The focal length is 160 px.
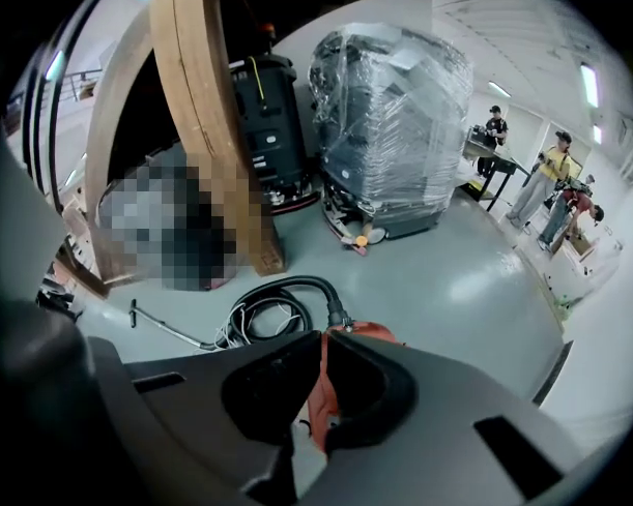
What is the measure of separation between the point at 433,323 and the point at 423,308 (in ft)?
0.305

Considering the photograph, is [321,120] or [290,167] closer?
[321,120]

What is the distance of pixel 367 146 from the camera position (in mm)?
549

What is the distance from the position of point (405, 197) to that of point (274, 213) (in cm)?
94.4

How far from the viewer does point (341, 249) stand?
3.169 ft

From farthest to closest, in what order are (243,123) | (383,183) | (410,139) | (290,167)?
(290,167), (243,123), (383,183), (410,139)

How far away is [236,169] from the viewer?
43.3 centimetres

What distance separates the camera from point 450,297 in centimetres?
70.3

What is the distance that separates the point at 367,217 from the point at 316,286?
0.546 metres

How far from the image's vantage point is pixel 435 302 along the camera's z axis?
700 mm

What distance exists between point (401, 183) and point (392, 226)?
0.915 feet

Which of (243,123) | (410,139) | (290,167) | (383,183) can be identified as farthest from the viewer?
(290,167)

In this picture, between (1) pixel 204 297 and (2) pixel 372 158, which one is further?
(1) pixel 204 297

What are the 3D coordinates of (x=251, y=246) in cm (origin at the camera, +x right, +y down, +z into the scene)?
(-30.4, -2.9, 70.3)

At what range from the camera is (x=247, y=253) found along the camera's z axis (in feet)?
2.379

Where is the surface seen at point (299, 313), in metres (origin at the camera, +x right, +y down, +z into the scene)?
(-0.078, 0.278, 0.697)

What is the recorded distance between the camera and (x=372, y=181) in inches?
25.78

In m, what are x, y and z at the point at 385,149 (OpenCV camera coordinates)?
(0.276, -0.419, 0.528)

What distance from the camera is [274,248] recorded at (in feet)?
2.442

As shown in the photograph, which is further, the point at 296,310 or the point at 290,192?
the point at 290,192

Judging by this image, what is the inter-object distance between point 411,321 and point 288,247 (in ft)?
2.725

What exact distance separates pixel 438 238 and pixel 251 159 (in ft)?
4.088

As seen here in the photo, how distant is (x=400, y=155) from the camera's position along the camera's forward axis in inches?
21.47
